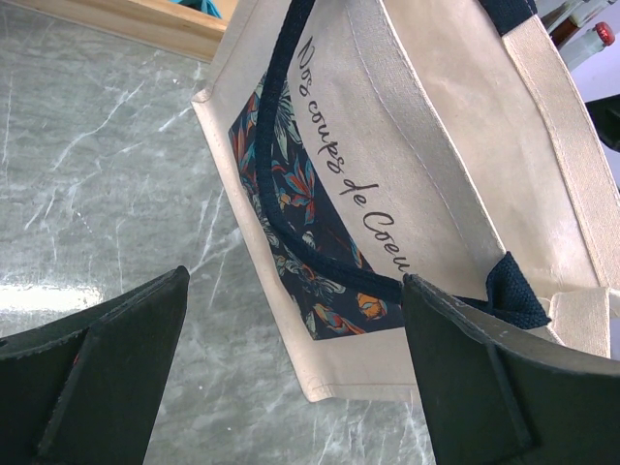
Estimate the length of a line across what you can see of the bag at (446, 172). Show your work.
True size ≈ 31.5 cm
Opposite edges: (237, 220), (596, 139)
Apparent size = sqrt((596 - 237)^2 + (220 - 139)^2) = 368 px
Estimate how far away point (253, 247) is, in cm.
39.1
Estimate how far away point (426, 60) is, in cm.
34.4
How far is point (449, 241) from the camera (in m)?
0.199
